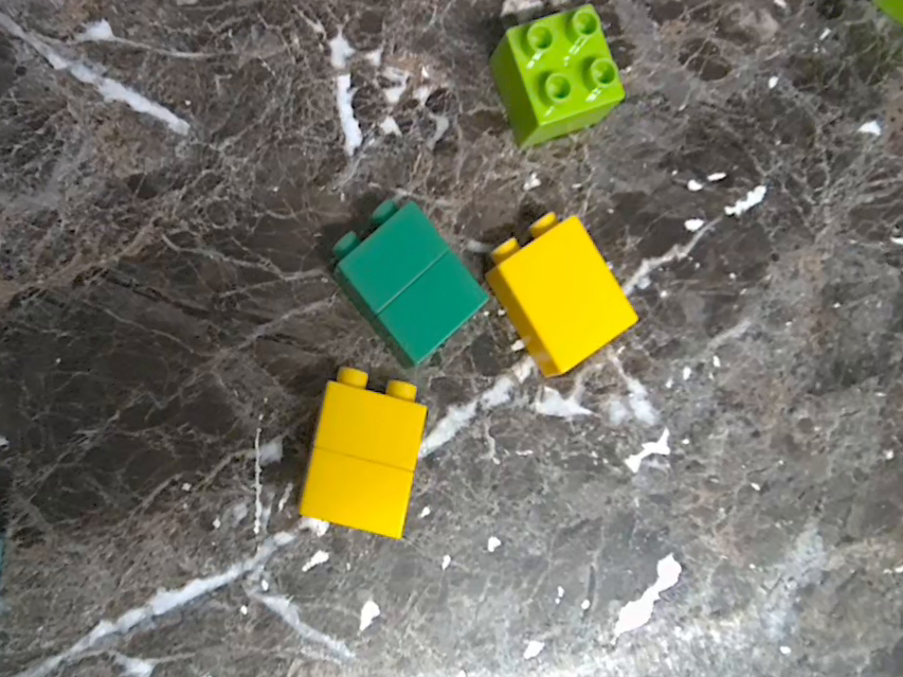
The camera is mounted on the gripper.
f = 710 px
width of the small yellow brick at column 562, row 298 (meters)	0.035
